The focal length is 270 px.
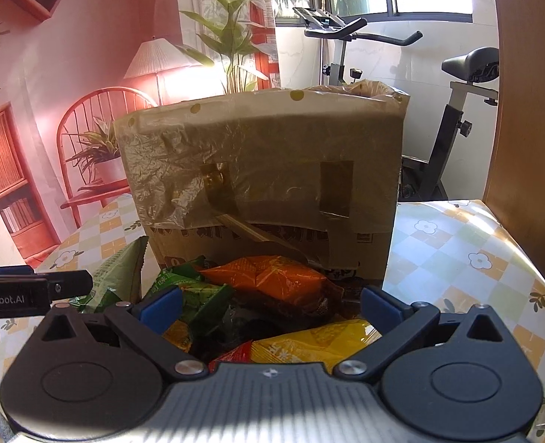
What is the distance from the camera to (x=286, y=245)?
0.272 m

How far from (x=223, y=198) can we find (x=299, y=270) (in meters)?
0.104

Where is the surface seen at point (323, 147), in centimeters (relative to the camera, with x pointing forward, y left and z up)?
(21.7, -4.1, 6.0)

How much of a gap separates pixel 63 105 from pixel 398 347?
1020 millimetres

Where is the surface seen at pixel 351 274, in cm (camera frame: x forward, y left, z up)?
(27.9, -8.3, -5.5)

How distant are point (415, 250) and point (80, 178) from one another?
1.000 m

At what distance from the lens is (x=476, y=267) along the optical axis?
0.309 metres

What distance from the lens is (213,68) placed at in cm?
88.9

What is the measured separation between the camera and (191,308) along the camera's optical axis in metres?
0.201

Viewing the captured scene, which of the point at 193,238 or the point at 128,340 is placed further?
the point at 193,238

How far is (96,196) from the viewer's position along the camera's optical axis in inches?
33.65

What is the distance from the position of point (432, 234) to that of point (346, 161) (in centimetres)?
26.8

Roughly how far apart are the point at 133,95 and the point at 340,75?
33.96 inches

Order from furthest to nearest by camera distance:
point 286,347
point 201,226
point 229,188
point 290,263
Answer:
point 201,226 → point 229,188 → point 290,263 → point 286,347

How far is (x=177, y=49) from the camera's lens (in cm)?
78.6

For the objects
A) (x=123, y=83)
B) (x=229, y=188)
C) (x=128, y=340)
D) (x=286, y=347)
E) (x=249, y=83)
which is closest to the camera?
(x=128, y=340)

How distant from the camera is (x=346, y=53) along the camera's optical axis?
129.3 cm

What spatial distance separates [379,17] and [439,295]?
57.87 inches

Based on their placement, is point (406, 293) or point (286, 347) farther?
point (406, 293)

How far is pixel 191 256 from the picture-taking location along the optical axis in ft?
1.041

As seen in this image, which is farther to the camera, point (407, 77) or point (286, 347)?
point (407, 77)

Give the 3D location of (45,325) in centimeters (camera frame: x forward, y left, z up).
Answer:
(6.1, 7.1, -3.3)

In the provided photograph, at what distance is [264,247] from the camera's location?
0.280 meters
